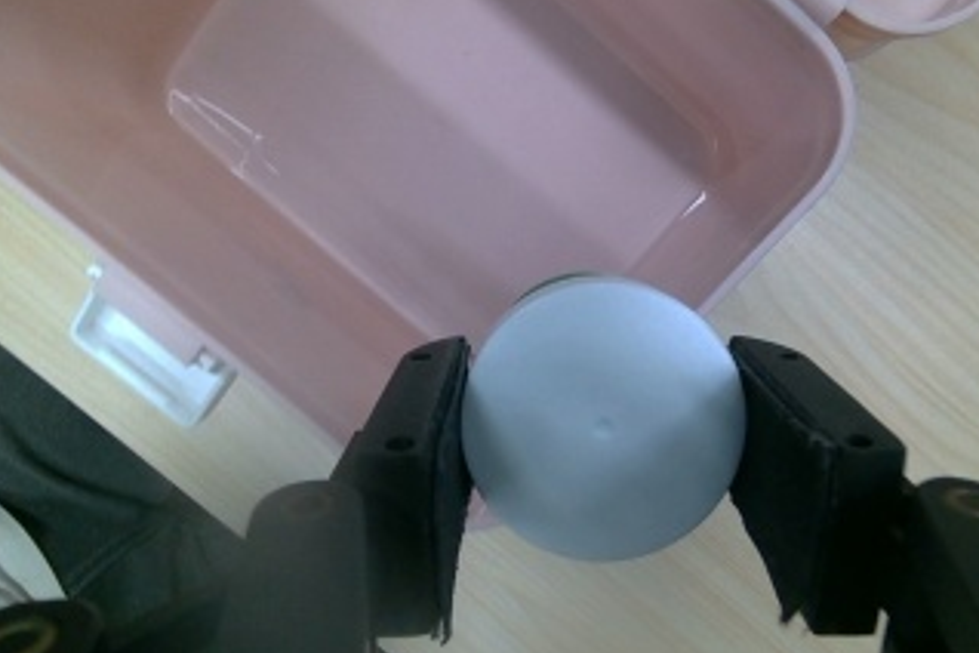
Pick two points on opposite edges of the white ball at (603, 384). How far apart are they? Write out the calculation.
Actual size ≈ 4.0 cm
Edge pixels: (603, 278), (603, 559)
Size in the image = 559 - 278 = 281 px
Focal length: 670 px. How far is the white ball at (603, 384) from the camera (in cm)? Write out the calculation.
Distance = focal length × actual size / size in the image = 670 × 4.0 / 281 = 9.5 cm
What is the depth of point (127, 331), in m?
0.19
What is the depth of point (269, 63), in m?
0.28
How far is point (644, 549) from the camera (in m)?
0.10
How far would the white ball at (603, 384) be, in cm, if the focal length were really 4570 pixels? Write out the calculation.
Distance = focal length × actual size / size in the image = 4570 × 4.0 / 281 = 65.1 cm
